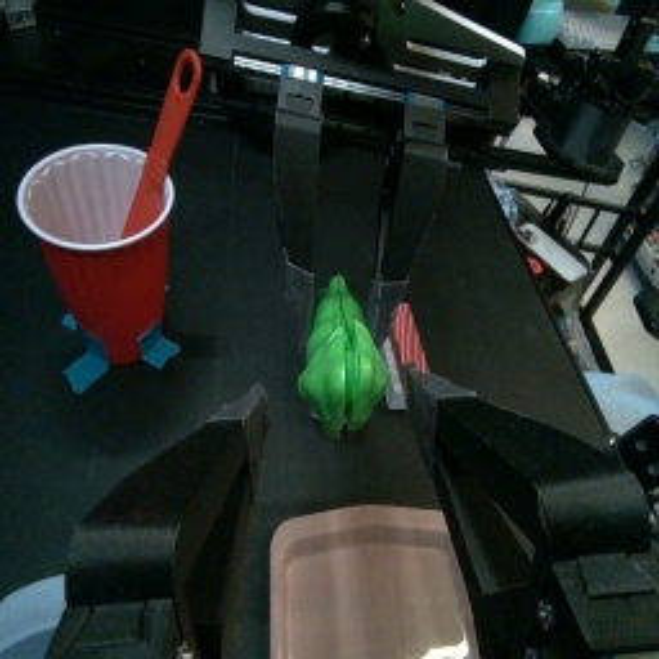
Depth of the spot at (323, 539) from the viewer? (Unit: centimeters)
32.4 cm
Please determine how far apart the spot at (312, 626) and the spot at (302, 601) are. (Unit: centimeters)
1.5 cm
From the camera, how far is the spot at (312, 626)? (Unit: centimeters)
29.5 cm
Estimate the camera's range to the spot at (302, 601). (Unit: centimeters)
30.3 cm
